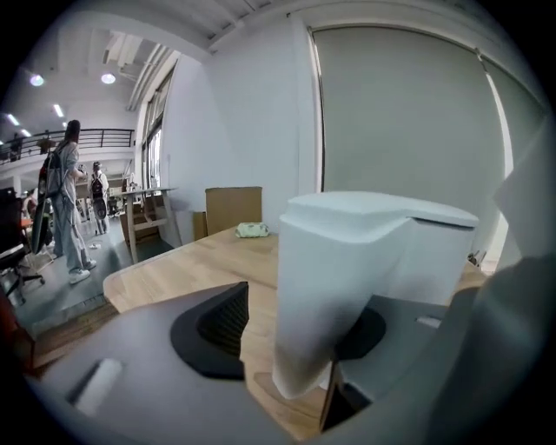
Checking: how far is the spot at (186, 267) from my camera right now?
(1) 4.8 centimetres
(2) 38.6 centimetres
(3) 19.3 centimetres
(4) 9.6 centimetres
2

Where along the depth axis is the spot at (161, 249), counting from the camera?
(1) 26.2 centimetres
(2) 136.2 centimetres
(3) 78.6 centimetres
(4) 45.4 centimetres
2

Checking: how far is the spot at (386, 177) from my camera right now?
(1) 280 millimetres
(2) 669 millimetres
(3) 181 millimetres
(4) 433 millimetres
2

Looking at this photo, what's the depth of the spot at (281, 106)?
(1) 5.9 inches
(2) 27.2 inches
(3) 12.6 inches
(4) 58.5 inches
2

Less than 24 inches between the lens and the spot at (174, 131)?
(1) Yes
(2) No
2

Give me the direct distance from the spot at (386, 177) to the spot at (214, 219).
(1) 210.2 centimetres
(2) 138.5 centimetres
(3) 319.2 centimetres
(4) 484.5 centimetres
2

